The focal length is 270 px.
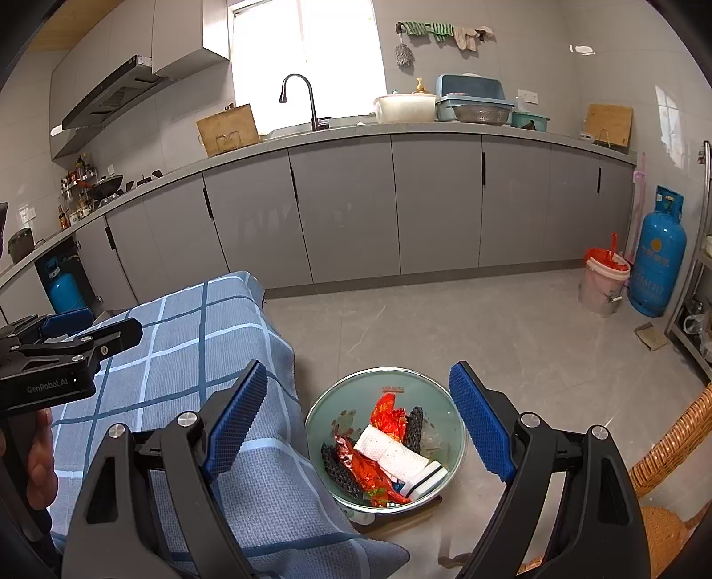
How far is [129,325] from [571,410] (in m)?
1.024

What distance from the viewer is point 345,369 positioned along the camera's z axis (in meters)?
0.953

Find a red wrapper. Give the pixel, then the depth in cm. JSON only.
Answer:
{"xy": [387, 412], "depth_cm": 38.0}

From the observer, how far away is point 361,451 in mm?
348

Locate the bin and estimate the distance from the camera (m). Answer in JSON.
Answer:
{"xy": [438, 427], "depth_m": 0.373}

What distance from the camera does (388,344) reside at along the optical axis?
40.59 inches

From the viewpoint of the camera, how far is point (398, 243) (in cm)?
121.7

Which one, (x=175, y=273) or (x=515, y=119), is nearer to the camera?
(x=515, y=119)

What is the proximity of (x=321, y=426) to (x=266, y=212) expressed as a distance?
100.2 cm

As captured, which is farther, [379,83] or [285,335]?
[379,83]

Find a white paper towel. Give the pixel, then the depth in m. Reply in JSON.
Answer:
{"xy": [392, 452], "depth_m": 0.335}

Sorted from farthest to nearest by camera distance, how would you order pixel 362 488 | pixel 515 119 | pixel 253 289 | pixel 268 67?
1. pixel 268 67
2. pixel 515 119
3. pixel 253 289
4. pixel 362 488

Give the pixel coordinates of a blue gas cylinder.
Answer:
(657, 263)

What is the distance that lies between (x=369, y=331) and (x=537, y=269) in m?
1.009

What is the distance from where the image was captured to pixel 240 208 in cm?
111.5

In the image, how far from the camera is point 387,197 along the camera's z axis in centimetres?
110.6

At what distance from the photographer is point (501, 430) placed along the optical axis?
0.070 metres

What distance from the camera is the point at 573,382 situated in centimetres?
70.1

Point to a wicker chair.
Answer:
[672,437]

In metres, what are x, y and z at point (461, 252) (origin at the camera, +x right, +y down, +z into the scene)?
(0.500, -0.195, 1.239)

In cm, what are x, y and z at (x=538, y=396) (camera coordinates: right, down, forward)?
(59.2, 33.4, 70.4)

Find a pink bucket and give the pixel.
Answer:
(603, 285)

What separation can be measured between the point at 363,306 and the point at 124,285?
60.53 inches
